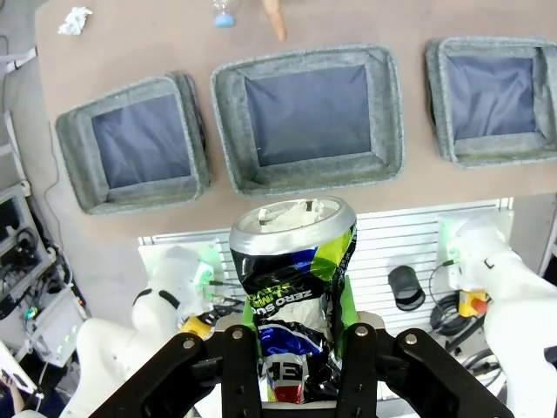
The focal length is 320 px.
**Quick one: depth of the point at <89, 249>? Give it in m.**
Maybe 1.820 metres.

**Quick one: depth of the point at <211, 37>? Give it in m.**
Maybe 0.484 metres.

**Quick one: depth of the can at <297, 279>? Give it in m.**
Maybe 0.107 metres.

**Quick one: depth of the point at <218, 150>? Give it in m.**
Maybe 0.573 metres.

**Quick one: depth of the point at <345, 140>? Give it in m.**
Maybe 0.542 metres.

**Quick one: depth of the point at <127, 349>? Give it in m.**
Maybe 0.510 metres.

